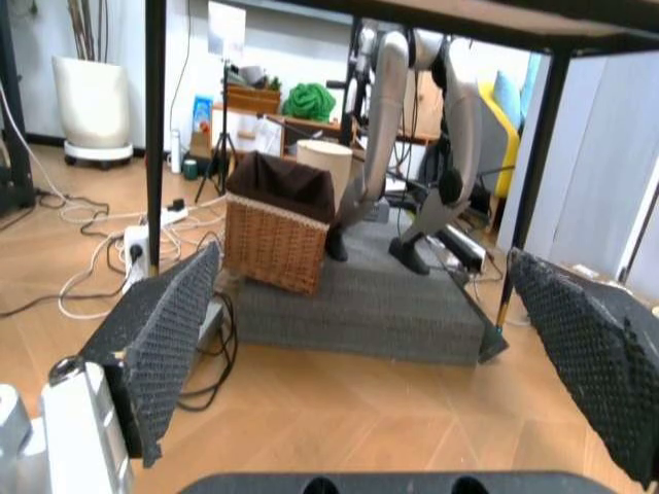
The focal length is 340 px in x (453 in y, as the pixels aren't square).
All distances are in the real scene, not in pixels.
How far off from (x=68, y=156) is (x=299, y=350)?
81.69 inches

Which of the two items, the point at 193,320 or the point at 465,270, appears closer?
the point at 193,320

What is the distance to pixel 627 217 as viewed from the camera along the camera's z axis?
4.197 ft

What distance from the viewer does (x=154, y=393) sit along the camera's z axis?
0.08 metres

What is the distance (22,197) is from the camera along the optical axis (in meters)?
1.51

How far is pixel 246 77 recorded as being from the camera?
224.6cm

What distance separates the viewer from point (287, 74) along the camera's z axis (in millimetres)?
2522

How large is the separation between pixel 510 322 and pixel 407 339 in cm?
56.3

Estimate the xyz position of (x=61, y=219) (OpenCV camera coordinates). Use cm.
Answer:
(-121.1, -10.1, 151.0)

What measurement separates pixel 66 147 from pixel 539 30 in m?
2.53

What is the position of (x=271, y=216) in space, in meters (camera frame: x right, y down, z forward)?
(-0.159, -0.071, 0.964)

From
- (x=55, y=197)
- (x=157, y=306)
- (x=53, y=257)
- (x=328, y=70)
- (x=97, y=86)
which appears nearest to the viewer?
(x=157, y=306)

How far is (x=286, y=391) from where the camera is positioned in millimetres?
880

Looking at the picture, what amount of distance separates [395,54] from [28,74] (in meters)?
2.71

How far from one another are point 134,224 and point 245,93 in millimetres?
1009

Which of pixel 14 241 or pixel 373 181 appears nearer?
pixel 373 181

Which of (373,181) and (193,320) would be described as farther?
(373,181)

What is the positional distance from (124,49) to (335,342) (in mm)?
2381

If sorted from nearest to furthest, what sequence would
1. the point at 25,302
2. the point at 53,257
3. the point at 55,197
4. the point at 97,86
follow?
the point at 25,302, the point at 53,257, the point at 55,197, the point at 97,86

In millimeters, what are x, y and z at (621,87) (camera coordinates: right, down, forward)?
(1183, -485, 1325)

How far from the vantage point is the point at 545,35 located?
88.7 centimetres

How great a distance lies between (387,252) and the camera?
1403 mm

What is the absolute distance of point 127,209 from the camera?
5.647 ft
